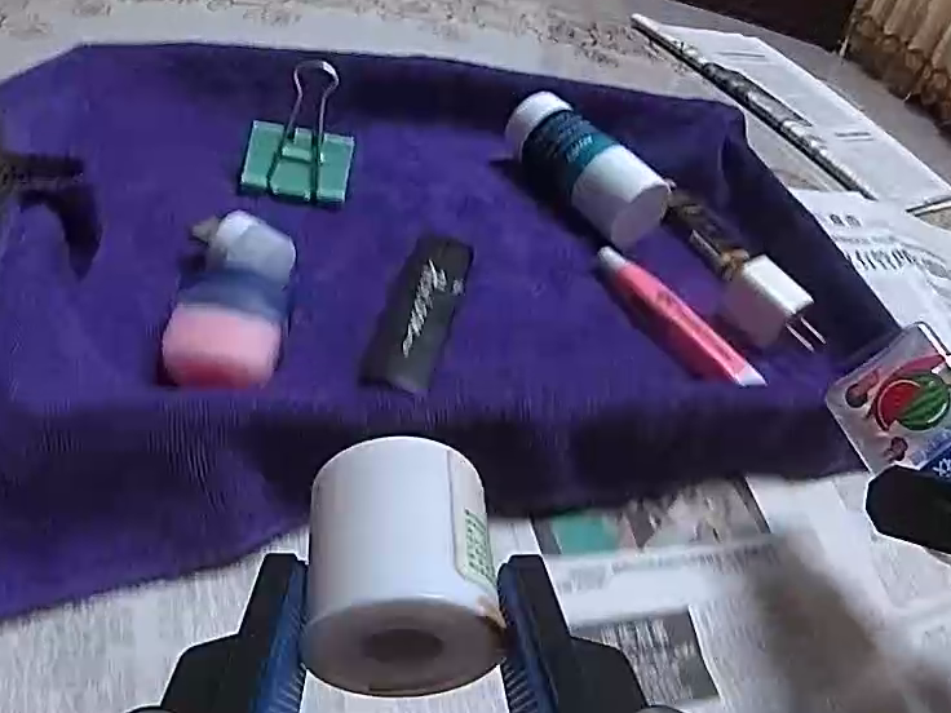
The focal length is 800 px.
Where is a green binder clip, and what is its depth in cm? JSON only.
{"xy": [295, 164], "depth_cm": 29.9}
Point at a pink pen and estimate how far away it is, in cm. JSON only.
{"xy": [689, 339], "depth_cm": 28.1}
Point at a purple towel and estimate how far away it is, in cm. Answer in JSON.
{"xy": [65, 473], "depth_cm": 17.3}
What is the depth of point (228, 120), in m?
0.321
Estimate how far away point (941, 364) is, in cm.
18.4
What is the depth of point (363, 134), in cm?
34.5
